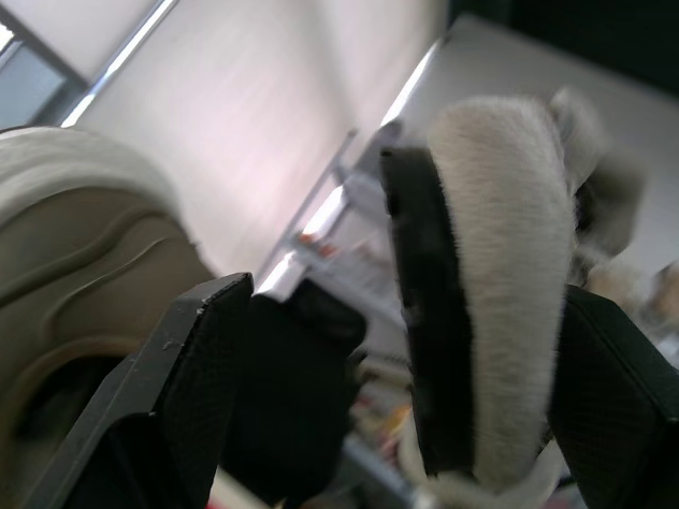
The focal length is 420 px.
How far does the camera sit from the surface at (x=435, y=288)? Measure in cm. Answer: 7.4 centimetres.
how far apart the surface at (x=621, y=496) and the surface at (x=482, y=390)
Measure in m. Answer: 0.025 metres.
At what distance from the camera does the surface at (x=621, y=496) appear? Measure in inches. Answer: 2.6 inches.
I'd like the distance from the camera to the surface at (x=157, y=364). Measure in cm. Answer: 6.6 centimetres.
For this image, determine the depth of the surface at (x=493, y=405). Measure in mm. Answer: 75 millimetres.
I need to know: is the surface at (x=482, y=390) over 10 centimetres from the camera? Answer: No.
